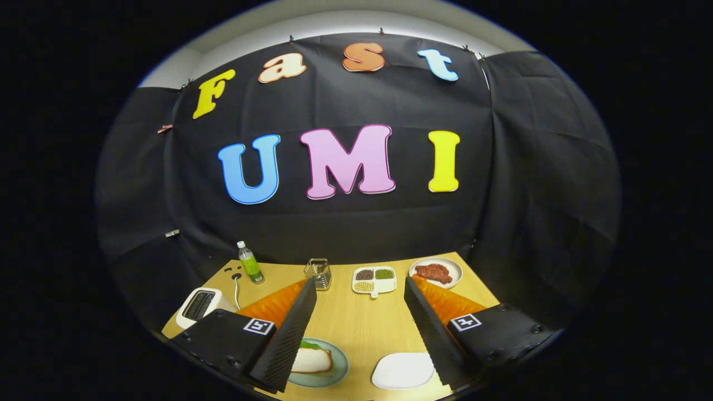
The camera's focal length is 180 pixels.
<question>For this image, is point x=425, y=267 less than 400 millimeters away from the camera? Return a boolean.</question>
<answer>false</answer>
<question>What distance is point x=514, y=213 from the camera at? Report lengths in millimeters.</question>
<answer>Point x=514, y=213 lies at roughly 667 millimeters from the camera.</answer>
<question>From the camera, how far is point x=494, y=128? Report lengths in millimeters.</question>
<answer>The camera sees point x=494, y=128 at a depth of 672 millimeters.</answer>
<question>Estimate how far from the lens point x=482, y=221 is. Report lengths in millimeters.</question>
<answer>Point x=482, y=221 lies at roughly 838 millimeters from the camera.</answer>
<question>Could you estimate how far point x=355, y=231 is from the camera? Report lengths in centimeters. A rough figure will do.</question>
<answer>From the lens, point x=355, y=231 is about 77 centimeters away.</answer>
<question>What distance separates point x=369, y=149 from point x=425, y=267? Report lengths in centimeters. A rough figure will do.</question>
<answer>Measured in 3D, the distance from point x=369, y=149 to point x=425, y=267 is 56 centimeters.</answer>
